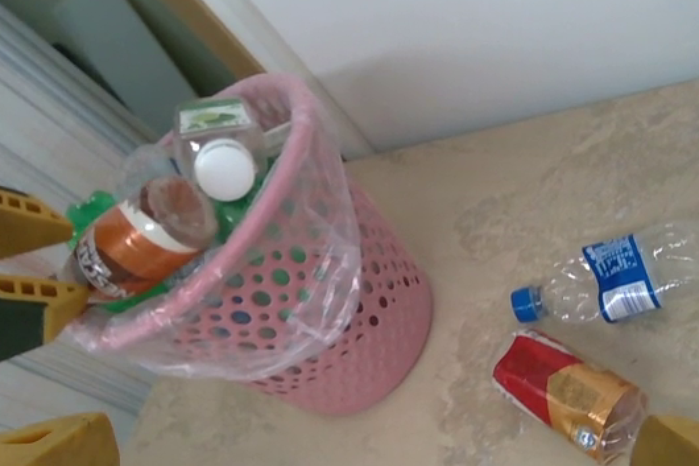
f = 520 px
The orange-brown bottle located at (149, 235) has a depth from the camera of 31.3 centimetres.
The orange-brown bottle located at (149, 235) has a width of 5.5 centimetres.
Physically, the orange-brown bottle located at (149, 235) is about 10.2 centimetres in length.
